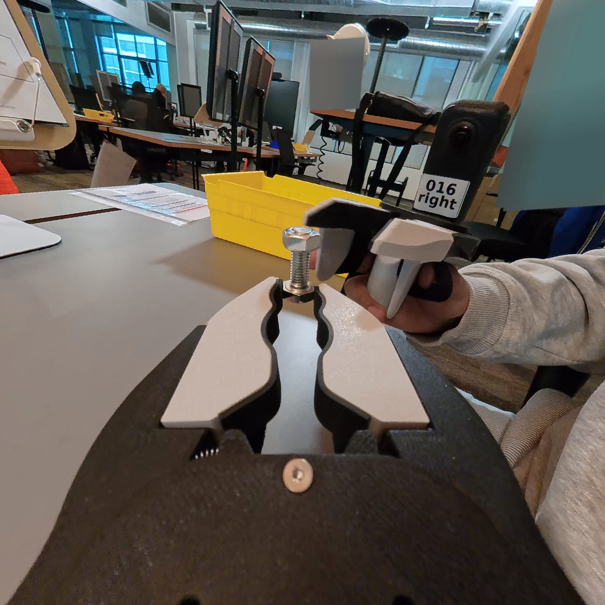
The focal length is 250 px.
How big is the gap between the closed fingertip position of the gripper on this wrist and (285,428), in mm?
112

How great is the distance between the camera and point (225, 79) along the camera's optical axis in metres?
0.964

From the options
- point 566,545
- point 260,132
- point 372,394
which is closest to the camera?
point 372,394

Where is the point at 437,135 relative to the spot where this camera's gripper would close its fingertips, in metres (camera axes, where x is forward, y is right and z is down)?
(0.054, 0.107, -0.122)

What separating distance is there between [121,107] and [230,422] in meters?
3.828

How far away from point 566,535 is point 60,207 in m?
0.758

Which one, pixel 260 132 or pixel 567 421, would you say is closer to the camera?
pixel 567 421

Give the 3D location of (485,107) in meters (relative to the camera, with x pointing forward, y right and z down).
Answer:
(0.174, 0.125, -0.134)

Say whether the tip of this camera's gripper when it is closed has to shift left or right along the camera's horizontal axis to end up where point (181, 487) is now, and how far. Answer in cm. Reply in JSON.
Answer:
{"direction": "left", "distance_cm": 2.2}

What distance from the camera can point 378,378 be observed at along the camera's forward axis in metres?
0.075

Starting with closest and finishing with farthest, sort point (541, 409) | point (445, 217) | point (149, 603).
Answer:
point (149, 603) < point (445, 217) < point (541, 409)

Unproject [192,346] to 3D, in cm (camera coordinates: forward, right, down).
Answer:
(8.6, -3.7, 1.5)

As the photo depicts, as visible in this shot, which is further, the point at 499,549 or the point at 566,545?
the point at 566,545

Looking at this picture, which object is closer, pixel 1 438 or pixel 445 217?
pixel 1 438

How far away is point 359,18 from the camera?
4.564m

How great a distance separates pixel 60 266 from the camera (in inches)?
12.37

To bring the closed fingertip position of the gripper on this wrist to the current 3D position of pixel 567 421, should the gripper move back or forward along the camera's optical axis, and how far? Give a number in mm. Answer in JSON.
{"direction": "forward", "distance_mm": 89}

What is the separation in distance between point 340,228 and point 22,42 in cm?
44.7

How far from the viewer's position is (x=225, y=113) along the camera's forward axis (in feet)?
3.436

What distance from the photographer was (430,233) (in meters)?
0.129

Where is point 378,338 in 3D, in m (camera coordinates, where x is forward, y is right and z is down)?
(0.089, 0.027, 0.013)

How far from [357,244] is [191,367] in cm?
15.4

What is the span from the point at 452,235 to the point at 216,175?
0.416m

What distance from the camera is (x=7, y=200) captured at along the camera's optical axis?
18.16 inches

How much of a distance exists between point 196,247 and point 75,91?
18.311 ft

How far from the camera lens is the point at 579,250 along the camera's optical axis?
1567 mm

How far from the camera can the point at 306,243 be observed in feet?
0.381
